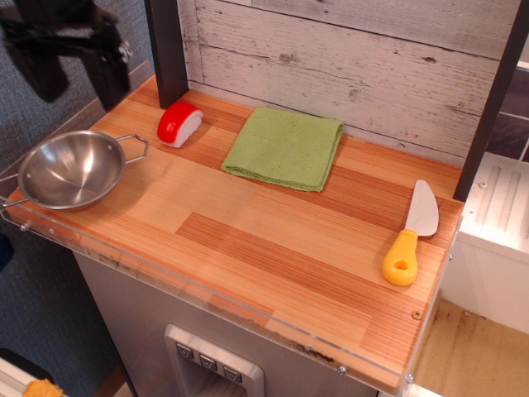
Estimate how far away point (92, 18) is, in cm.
31.5
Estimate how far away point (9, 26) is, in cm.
35.1
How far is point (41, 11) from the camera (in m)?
0.31
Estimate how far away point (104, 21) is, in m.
0.31
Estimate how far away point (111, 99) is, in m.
0.35
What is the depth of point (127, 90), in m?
0.36
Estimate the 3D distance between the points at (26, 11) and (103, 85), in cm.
6.3
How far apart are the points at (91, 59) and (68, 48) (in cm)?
2.8
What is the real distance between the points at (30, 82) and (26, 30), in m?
0.04
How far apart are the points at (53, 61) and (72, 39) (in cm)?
4.2
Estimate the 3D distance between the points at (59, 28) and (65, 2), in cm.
1.8
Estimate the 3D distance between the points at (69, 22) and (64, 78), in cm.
7.7
